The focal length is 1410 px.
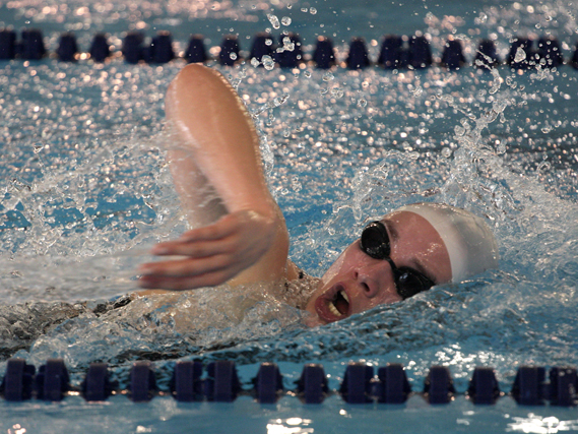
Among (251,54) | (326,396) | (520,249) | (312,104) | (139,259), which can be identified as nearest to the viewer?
(139,259)

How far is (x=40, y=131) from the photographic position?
7168mm

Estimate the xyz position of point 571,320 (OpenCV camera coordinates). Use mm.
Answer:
(751, 276, 3761)

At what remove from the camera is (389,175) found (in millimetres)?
6388

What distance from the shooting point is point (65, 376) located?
315 centimetres

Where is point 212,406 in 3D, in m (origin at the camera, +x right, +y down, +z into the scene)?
(-0.17, 0.41, 3.09)

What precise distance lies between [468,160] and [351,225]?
0.54 m

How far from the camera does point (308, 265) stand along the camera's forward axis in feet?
17.5

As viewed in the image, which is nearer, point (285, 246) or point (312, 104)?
point (285, 246)

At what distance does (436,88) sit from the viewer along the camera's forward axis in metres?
8.67

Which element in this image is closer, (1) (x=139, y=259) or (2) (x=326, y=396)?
(1) (x=139, y=259)

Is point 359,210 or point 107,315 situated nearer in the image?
point 107,315

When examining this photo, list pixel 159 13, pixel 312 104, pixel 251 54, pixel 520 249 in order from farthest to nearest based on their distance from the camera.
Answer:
pixel 159 13 → pixel 251 54 → pixel 312 104 → pixel 520 249

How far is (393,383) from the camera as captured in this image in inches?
123

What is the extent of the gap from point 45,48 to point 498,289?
6.61m

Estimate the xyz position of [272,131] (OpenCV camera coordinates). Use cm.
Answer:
(-8, -45, 737)

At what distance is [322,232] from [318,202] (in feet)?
1.45

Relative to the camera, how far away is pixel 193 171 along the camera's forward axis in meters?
3.24

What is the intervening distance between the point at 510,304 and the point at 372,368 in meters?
0.68

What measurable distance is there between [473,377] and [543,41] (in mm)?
6963

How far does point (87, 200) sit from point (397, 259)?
2698 mm

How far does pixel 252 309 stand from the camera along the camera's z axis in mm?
3491

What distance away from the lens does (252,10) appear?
12.6m
